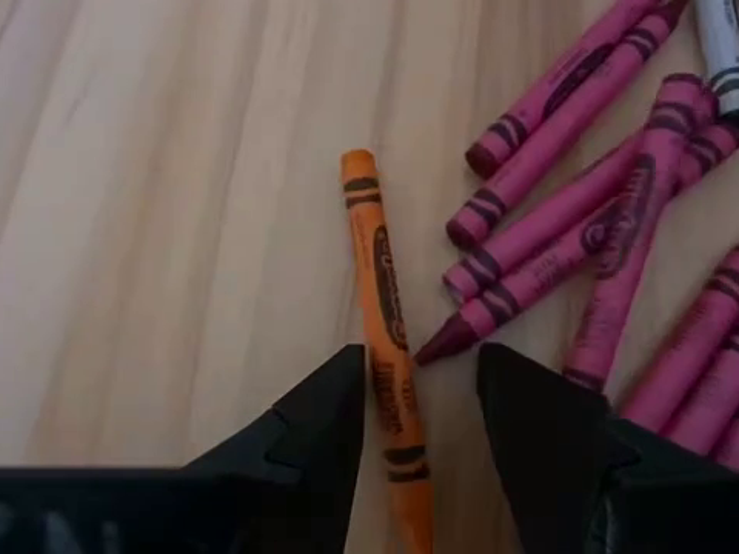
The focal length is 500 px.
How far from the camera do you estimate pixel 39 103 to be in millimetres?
137

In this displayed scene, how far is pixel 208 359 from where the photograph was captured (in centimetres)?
11.4

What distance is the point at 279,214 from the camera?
0.401 feet

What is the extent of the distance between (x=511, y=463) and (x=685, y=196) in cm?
7.7

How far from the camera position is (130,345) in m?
0.116

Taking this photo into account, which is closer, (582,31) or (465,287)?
(465,287)

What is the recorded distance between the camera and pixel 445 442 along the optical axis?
10.4 cm

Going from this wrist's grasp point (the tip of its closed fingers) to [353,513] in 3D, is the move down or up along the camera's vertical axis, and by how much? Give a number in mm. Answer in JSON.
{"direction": "down", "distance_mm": 29}

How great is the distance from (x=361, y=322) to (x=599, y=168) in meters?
0.066

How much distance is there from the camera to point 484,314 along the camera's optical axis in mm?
106

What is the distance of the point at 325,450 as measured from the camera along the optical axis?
63mm

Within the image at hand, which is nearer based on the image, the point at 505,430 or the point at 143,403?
the point at 505,430

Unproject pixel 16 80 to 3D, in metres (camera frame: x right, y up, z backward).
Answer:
(-0.097, 0.054, -0.140)

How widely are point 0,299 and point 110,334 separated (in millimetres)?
30

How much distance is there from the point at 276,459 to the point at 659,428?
8.0cm

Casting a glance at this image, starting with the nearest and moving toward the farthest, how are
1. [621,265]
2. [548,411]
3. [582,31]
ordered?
[548,411], [621,265], [582,31]

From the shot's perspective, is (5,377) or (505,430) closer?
(505,430)

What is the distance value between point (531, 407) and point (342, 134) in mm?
82

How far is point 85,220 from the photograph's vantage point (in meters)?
0.126

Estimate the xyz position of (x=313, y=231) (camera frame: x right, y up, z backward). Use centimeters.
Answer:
(-1.3, 1.1, -12.0)

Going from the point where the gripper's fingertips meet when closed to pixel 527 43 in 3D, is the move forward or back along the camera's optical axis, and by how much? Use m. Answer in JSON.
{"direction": "forward", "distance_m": 0.022}

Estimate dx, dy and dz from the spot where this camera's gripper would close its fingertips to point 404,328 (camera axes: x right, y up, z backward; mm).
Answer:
(-7, 9, 0)

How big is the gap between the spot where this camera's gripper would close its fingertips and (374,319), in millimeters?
17

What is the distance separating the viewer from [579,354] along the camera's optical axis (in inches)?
4.03

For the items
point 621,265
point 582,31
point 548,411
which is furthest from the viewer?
point 582,31

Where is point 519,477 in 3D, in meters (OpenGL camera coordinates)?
(0.026, -0.035, -0.084)
